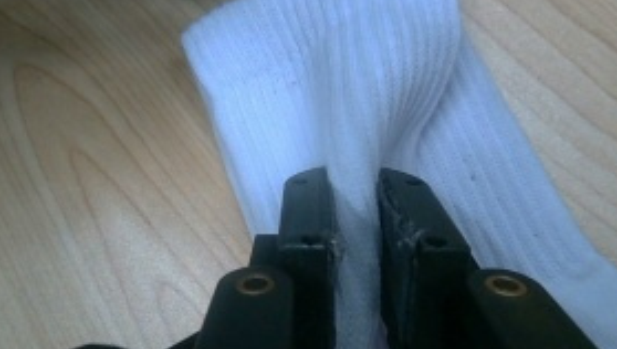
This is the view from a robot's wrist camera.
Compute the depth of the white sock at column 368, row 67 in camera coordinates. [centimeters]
approximately 10.1 cm
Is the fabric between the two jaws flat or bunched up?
The fabric is bunched up into a fold between the jaws.
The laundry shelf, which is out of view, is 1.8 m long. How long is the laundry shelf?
1.8 m
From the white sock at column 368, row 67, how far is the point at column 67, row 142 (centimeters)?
approximately 9.5 cm
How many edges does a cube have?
Twelve edges
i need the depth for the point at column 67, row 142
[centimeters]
approximately 14.2 cm
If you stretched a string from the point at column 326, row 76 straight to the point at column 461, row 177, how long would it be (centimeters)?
approximately 3.6 cm
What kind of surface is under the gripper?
A light wood-grain surface
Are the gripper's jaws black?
Yes, the gripper's jaws are black.
